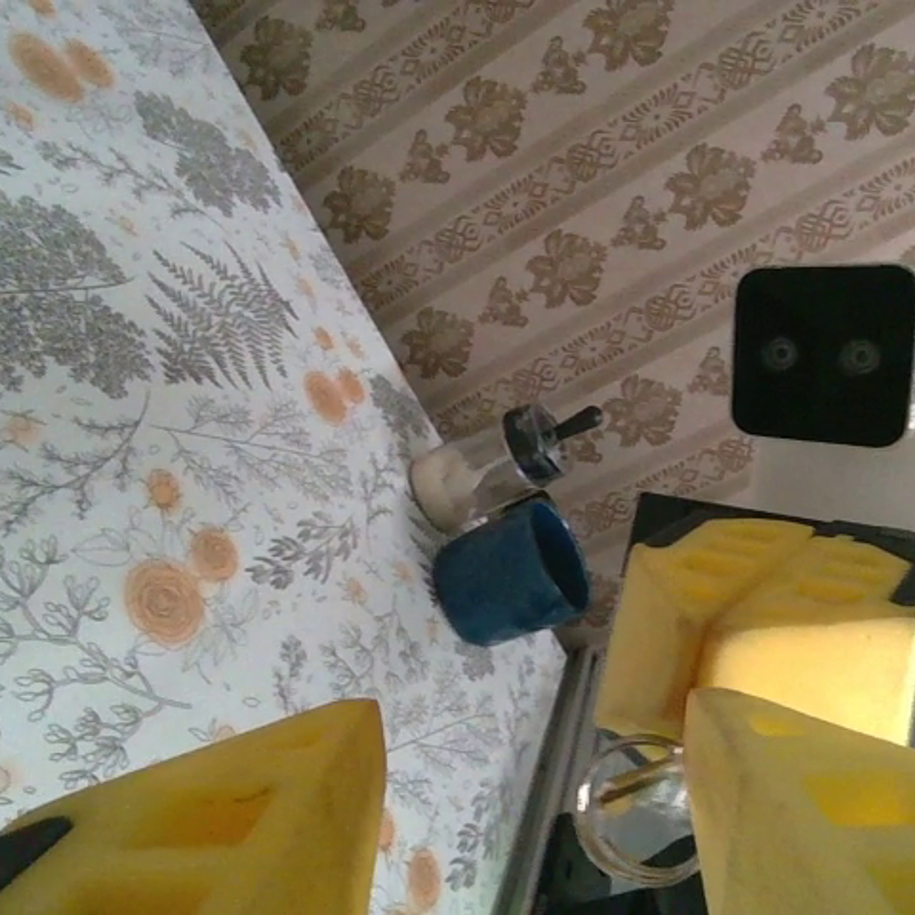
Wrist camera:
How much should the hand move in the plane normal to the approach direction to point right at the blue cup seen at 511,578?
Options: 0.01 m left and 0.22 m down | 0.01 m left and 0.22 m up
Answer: 0.01 m left and 0.22 m down
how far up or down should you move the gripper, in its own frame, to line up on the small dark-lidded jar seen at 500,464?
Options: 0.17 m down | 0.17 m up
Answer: 0.17 m down
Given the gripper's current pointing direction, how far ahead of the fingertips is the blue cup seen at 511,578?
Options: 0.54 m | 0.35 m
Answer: 0.35 m
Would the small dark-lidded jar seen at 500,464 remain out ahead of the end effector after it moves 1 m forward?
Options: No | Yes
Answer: No
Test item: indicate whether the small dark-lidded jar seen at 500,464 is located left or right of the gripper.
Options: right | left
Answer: left
